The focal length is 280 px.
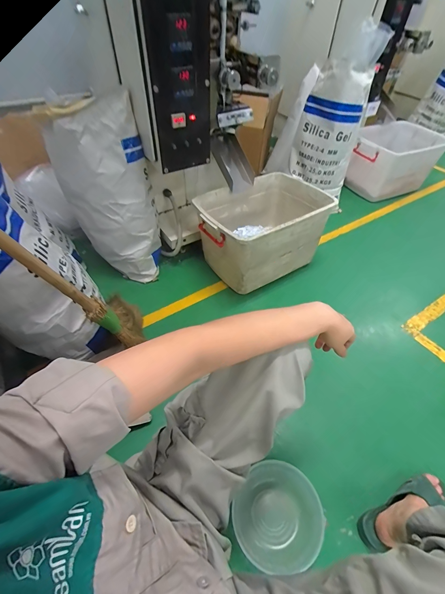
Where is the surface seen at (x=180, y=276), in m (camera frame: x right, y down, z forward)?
(-0.201, -0.099, 1.342)

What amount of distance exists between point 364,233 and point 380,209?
30.0cm

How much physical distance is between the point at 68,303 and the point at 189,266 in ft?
2.02

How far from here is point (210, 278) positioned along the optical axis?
1362 millimetres

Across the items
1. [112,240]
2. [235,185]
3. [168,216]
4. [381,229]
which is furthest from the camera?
[381,229]

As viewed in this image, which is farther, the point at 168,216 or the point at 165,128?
the point at 168,216

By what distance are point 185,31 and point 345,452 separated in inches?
54.63

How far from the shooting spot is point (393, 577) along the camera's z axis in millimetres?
319

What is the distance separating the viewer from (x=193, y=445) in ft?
1.37

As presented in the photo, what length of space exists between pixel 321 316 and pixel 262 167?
205.7 cm

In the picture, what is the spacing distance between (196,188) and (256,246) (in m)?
0.64

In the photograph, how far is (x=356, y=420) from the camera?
37.89 inches

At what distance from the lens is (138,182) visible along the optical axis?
112.7 cm

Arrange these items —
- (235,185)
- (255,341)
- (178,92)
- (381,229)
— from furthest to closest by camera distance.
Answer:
(381,229) > (235,185) > (178,92) > (255,341)

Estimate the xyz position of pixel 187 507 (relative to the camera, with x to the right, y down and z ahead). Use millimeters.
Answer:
(-52, 305, 403)

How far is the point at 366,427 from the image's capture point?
0.95m

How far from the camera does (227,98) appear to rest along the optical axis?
1.26 m

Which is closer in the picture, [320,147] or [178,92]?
[178,92]

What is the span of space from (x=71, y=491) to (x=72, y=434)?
0.192ft

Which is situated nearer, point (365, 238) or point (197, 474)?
point (197, 474)

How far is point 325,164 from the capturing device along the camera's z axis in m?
1.58

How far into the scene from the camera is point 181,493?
1.325 ft

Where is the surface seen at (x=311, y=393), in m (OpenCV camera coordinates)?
(0.317, 0.342, 0.984)
